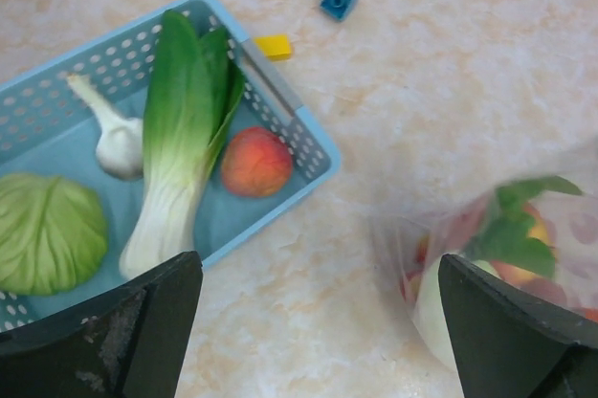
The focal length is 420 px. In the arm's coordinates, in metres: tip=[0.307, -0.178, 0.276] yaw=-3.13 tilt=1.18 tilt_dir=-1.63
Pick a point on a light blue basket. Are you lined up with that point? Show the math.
Light blue basket: pixel (24, 129)
Where the gripper would land if it went straight down: (267, 313)
Error right in the picture ≈ -0.224 m
Error up in the picture ≈ 0.152 m
Picture right, in the arm's axes = (cos(yaw), sin(yaw)) = (cos(-3.13), sin(-3.13)) = (-1.000, -0.012)
Picture up, in the arm's axes = (-sin(yaw), cos(yaw)) = (0.012, -1.000)
Move = error right · picture right + error up · picture up = -0.224 · (-1.000, -0.012) + 0.152 · (0.012, -1.000) = (0.226, -0.149) m
Goal = tip + move = (0.307, -0.178) + (0.226, -0.149) = (0.533, -0.327) m
Distance to move = √(0.226² + (-0.149)²) = 0.271 m
Lined up (within 0.02 m)? 0.271 ≥ 0.02, so no
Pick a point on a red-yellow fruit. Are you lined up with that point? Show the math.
Red-yellow fruit: pixel (257, 163)
Where the gripper would land if it went straight down: (267, 313)
Error right in the picture ≈ -0.019 m
Error up in the picture ≈ 0.122 m
Picture right, in the arm's axes = (cos(yaw), sin(yaw)) = (cos(-3.13), sin(-3.13)) = (-1.000, -0.012)
Picture up, in the arm's axes = (-sin(yaw), cos(yaw)) = (0.012, -1.000)
Move = error right · picture right + error up · picture up = -0.019 · (-1.000, -0.012) + 0.122 · (0.012, -1.000) = (0.020, -0.122) m
Goal = tip + move = (0.307, -0.178) + (0.020, -0.122) = (0.327, -0.300) m
Distance to move = √(0.020² + (-0.122)²) = 0.124 m
Lined up (within 0.02 m)? 0.124 ≥ 0.02, so no
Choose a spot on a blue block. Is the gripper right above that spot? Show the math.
Blue block: pixel (339, 0)
Where the gripper would land if it went straight down: (267, 313)
Error right in the picture ≈ 0.066 m
Error up in the picture ≈ 0.351 m
Picture right, in the arm's axes = (cos(yaw), sin(yaw)) = (cos(-3.13), sin(-3.13)) = (-1.000, -0.012)
Picture up, in the arm's axes = (-sin(yaw), cos(yaw)) = (0.012, -1.000)
Move = error right · picture right + error up · picture up = 0.066 · (-1.000, -0.012) + 0.351 · (0.012, -1.000) = (-0.062, -0.352) m
Goal = tip + move = (0.307, -0.178) + (-0.062, -0.352) = (0.245, -0.530) m
Distance to move = √((-0.062)² + (-0.352)²) = 0.357 m
Lined up (within 0.02 m)? 0.357 ≥ 0.02, so no
